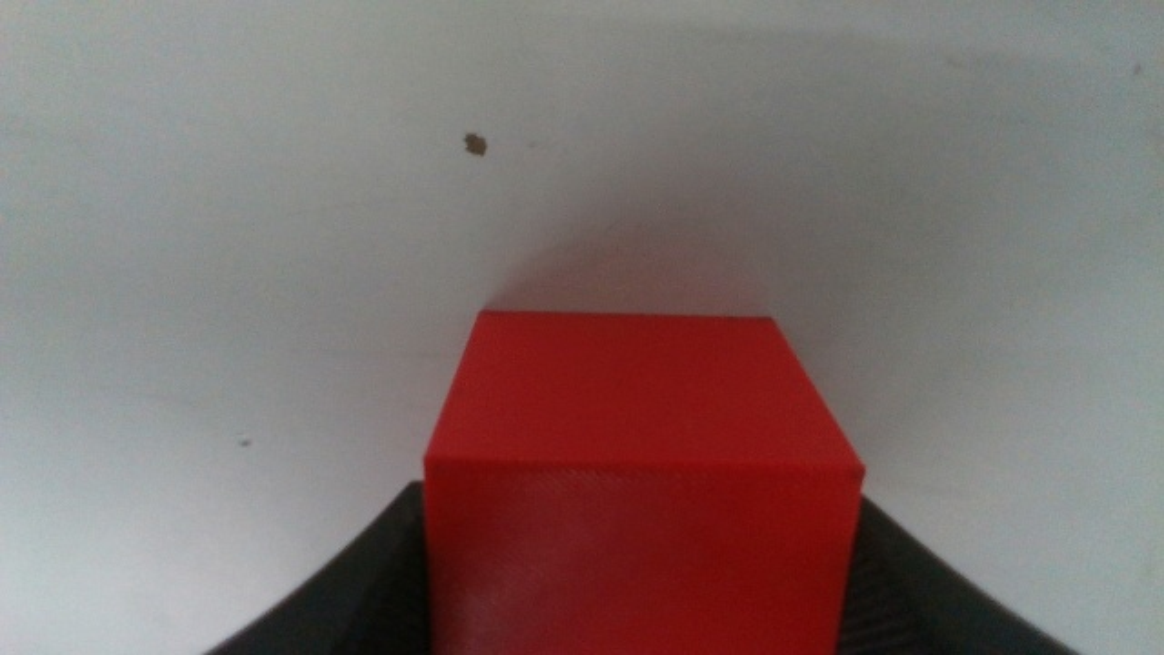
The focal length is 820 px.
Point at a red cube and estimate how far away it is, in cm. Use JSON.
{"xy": [644, 472], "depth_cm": 9.7}
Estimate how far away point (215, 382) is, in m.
0.150
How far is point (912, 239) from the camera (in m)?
0.140
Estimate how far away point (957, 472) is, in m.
0.155
